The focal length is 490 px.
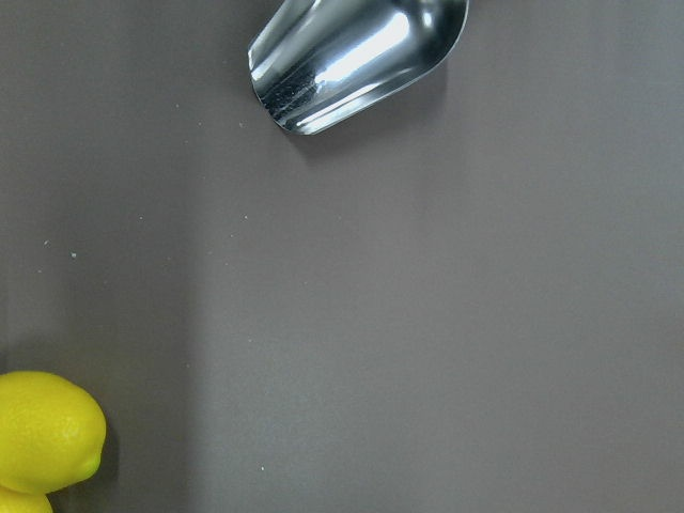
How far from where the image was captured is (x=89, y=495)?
0.350m

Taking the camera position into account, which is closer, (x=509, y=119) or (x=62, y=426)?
(x=62, y=426)

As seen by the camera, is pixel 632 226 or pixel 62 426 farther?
pixel 632 226

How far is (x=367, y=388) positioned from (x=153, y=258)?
178mm

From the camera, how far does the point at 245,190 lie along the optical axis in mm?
344

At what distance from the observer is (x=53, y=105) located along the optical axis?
329mm

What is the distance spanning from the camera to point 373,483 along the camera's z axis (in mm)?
367

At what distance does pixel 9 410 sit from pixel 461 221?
0.313 meters

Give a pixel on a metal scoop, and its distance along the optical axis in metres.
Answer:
[352,59], 0.320 metres

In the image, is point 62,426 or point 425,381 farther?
point 425,381

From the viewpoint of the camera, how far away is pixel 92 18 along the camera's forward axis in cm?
32.8

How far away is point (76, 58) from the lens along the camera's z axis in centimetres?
32.8

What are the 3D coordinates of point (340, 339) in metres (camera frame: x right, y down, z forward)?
(-0.002, 0.061, 0.357)

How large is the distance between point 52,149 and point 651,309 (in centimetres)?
44.7

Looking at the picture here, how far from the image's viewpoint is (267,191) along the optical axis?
34.5cm

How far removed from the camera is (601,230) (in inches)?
14.49

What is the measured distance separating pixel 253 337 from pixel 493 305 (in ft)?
0.579

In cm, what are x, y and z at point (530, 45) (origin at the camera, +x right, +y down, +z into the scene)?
(13.4, -15.0, 35.4)
